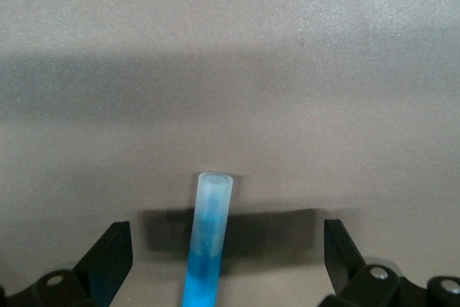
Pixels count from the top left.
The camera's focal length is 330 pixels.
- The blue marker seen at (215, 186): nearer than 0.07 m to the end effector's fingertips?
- Yes.
